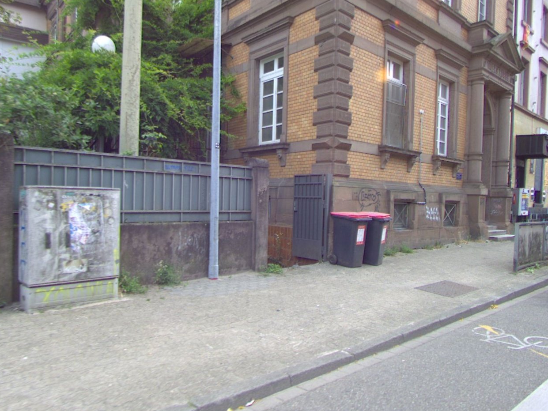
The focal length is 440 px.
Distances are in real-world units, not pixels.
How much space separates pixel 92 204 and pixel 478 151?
43.5 ft

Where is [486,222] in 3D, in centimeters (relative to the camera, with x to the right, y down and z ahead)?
(673, 53, 1509)

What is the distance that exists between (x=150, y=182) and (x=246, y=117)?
6.36 metres

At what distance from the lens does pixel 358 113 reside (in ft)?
34.6

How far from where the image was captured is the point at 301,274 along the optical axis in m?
7.80

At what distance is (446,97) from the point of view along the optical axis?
14389mm

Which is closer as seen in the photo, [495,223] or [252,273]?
[252,273]

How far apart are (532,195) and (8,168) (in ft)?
70.0

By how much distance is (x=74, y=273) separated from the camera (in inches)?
194

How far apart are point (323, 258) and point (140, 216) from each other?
4481 mm

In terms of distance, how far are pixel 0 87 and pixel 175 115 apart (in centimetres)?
492

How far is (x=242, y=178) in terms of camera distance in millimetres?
7692

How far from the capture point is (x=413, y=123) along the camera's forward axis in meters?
12.5

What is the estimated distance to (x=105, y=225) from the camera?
17.2ft

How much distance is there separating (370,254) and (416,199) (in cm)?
333

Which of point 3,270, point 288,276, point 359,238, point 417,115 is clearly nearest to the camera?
point 3,270

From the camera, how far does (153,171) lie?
6.33 meters

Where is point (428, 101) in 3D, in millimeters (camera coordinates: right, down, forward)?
(4290, -2806, 13016)

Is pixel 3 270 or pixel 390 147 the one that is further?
pixel 390 147

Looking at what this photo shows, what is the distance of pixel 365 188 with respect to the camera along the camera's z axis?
10.5 m

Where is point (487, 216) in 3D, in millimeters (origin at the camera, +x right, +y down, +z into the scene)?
(7750, 377, 17277)

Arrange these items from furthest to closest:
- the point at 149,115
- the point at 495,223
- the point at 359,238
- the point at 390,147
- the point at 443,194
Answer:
1. the point at 495,223
2. the point at 443,194
3. the point at 390,147
4. the point at 149,115
5. the point at 359,238

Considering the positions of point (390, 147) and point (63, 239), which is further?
point (390, 147)
